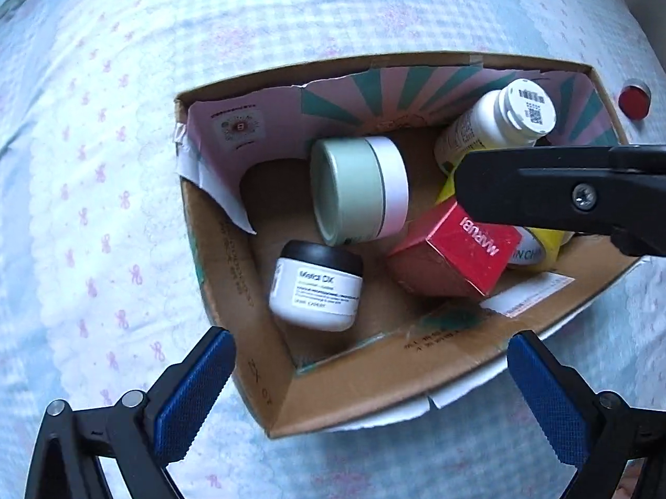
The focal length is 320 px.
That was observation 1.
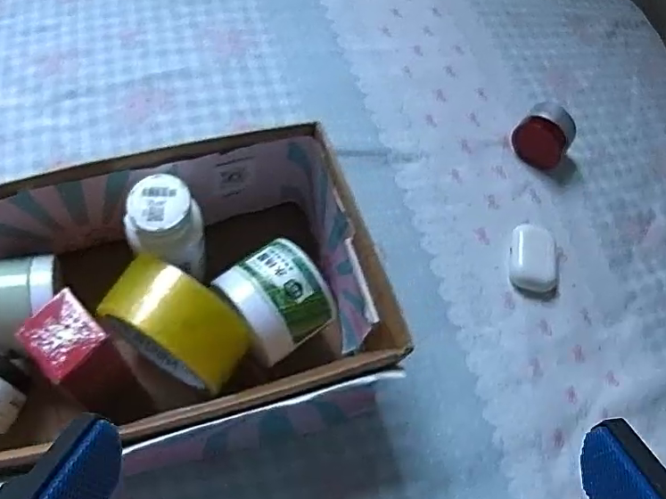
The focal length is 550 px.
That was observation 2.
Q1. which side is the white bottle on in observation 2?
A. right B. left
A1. B

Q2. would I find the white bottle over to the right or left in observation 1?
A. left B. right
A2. B

